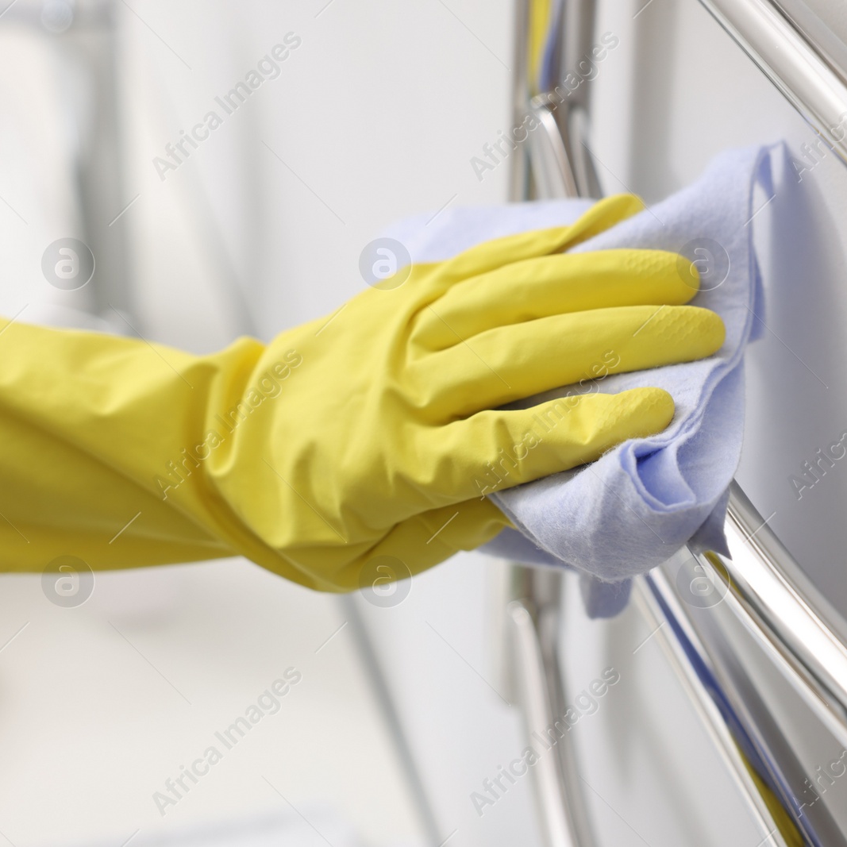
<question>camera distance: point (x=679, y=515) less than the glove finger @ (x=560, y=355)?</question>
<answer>yes</answer>
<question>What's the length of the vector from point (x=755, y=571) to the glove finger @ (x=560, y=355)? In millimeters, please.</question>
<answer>75 millimeters</answer>
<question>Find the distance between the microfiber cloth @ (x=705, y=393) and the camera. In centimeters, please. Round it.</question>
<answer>28 centimeters</answer>
